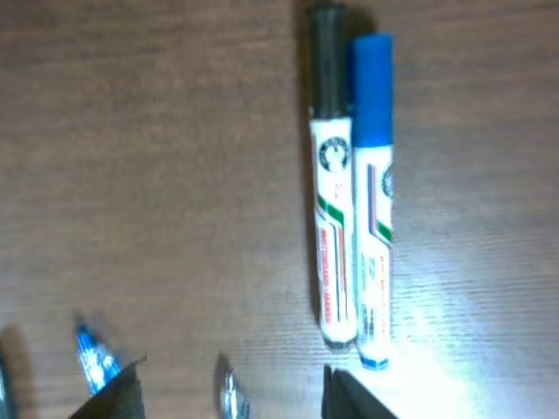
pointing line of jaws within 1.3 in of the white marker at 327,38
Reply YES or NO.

NO

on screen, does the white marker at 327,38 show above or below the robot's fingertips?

above

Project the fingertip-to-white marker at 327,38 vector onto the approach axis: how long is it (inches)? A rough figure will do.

around 3 in

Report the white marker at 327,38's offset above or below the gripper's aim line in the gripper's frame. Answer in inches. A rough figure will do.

3 in up

